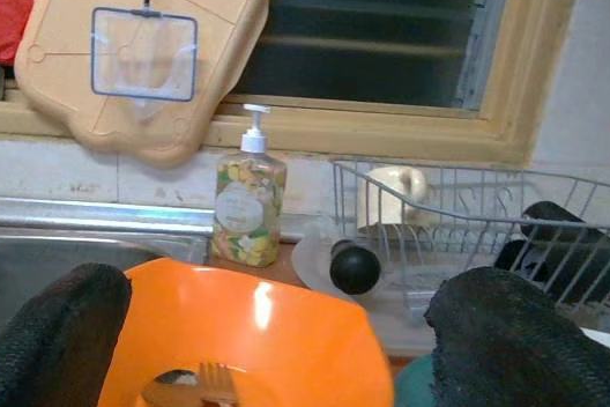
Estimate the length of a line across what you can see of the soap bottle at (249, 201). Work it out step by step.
Physical size ≈ 17.8 cm
Endpoints: (245, 264), (256, 105)
Size in pixels = √((256 − 245)² + (264 − 105)²) = 159 px
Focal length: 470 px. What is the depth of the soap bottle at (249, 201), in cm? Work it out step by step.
Distance from the camera = focal length × physical size ÷ size in pixels = 470 × 17.8 ÷ 159 = 52.6 cm
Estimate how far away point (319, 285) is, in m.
0.449
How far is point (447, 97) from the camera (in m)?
0.691
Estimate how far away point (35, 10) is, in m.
0.582
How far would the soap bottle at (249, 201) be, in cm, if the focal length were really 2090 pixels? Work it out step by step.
Distance from the camera = focal length × physical size ÷ size in pixels = 2090 × 17.8 ÷ 159 = 234.0 cm
